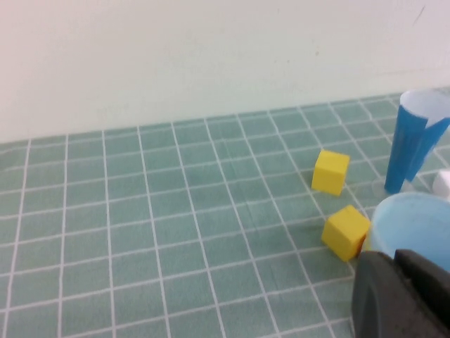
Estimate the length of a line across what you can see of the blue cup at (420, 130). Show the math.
Actual size: about 10.8 cm
Opposite edges: (412, 180), (428, 90)
Apparent size = sqrt((428 - 412)^2 + (180 - 90)^2) = 91 px
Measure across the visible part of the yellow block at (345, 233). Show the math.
Actual size: about 4.8 cm
Opposite edges: (331, 248), (363, 216)
Apparent size = sqrt((363 - 331)^2 + (248 - 216)^2) = 45 px
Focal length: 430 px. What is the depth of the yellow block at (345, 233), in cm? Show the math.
Depth = focal length * actual size / apparent size = 430 * 4.8 / 45 = 45.9 cm
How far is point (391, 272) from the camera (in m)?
0.098
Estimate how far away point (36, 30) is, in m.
0.525
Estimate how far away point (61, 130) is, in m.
0.622
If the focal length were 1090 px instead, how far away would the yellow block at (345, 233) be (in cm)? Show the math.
Depth = focal length * actual size / apparent size = 1090 * 4.8 / 45 = 116.3 cm
